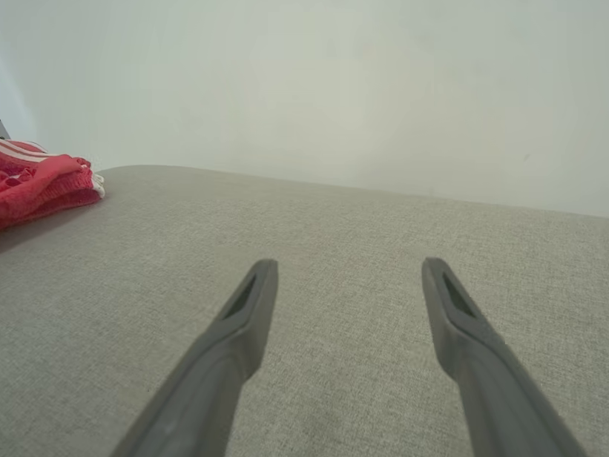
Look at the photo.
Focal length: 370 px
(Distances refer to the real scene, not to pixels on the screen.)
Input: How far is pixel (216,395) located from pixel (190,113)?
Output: 69.5cm
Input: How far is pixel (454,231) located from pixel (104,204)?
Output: 37.1cm
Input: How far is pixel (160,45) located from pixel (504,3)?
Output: 55.2cm
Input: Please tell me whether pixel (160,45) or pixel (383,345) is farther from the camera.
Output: pixel (160,45)
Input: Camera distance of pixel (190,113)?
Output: 69.9cm
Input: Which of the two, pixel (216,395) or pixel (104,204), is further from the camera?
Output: pixel (104,204)
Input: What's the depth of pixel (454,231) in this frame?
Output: 28.4cm
